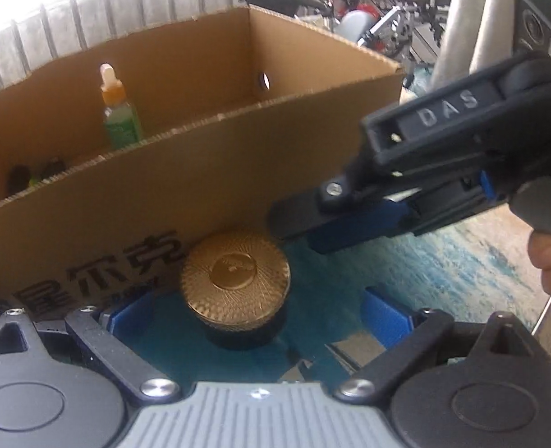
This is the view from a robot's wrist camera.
Of the two, the point at (x=79, y=161) and the point at (x=61, y=69), the one nearest the camera is the point at (x=61, y=69).
Of the two, the point at (x=304, y=263) and the point at (x=241, y=172), the one nearest the camera is the point at (x=241, y=172).
Of the two, the point at (x=502, y=246) and the point at (x=477, y=302), the one nearest the camera is the point at (x=477, y=302).
